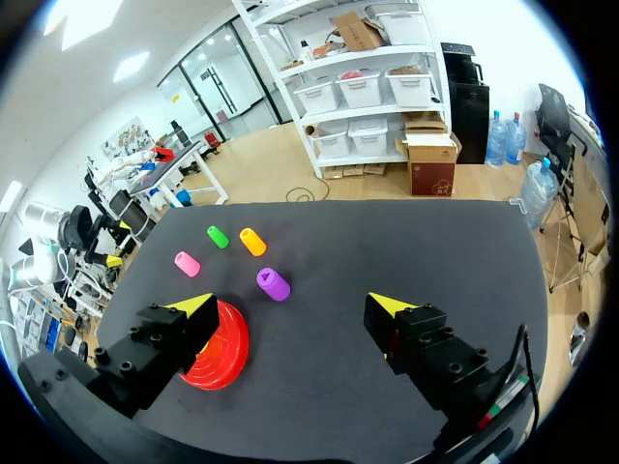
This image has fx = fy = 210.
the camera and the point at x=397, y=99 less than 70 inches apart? yes
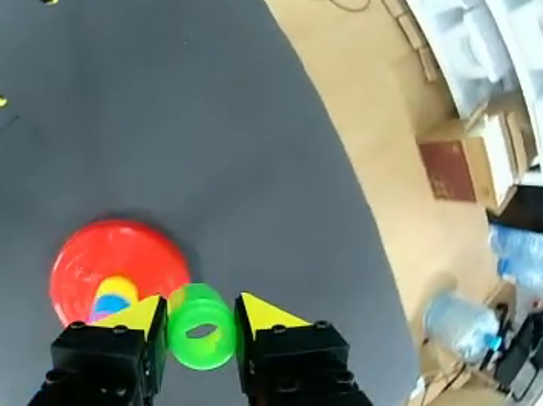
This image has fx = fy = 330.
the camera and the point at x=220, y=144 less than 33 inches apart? yes
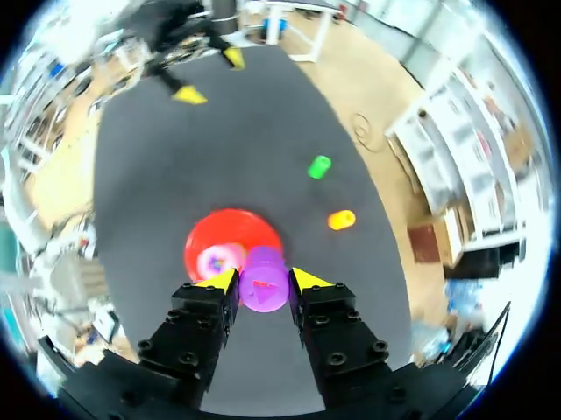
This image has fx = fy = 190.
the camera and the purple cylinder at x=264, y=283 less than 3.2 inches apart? no
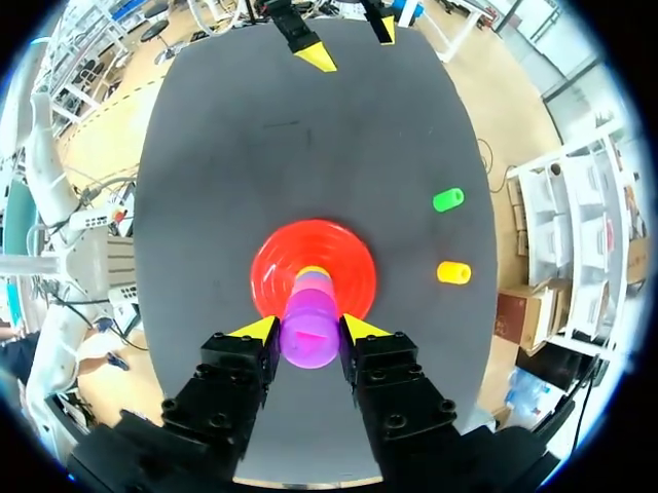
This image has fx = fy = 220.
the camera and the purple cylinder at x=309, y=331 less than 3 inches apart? no
